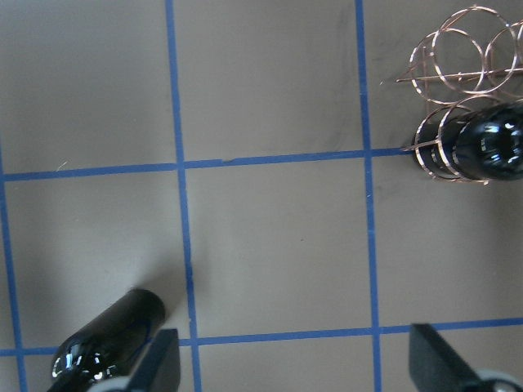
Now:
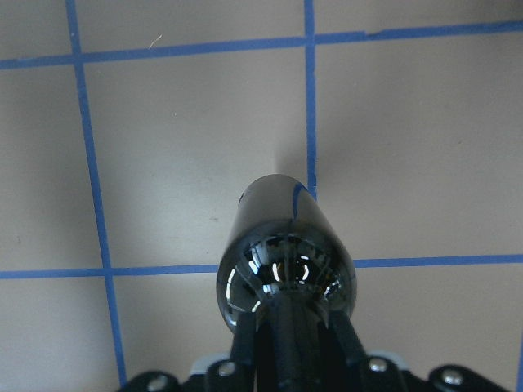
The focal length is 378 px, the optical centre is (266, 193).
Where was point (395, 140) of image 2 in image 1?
[250, 239]
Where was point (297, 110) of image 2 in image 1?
[173, 217]
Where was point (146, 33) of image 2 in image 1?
[55, 160]
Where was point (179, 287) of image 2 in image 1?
hidden
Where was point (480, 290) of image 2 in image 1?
[330, 358]
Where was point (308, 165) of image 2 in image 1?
[184, 259]
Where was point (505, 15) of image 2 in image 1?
[323, 147]
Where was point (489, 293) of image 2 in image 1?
[338, 361]
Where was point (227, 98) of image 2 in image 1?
[118, 208]
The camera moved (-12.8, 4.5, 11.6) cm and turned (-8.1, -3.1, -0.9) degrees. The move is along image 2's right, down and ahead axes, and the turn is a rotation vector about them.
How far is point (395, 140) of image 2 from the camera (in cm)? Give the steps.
Match in image 1: (250, 239)
Lens distortion: small
Corrected for the turn = (250, 239) rotated by (8.1, 3.1, 0.9) degrees = (270, 185)
Shift in x = 270 - 395 = -125 px
Pixels from centre = 270 - 266 = 4 px
Depth = (focal length · move right - pixels from centre · move ahead) / shift = (378 · (-12.8) - 4 · 11.6) / (-125) = (-4838.4 - 46.4) / (-125) = -4884.8 / (-125) = 39.1 cm
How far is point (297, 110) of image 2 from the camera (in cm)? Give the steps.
Match in image 1: (173, 217)
Lens distortion: small
Corrected for the turn = (173, 217) rotated by (8.1, 3.1, 0.9) degrees = (194, 162)
Shift in x = 194 - 297 = -103 px
Pixels from centre = 194 - 266 = -72 px
Depth = (focal length · move right - pixels from centre · move ahead) / shift = (378 · (-12.8) - (-72) · 11.6) / (-103) = (-4838.4 - (-835.2)) / (-103) = -4003.2 / (-103) = 38.9 cm
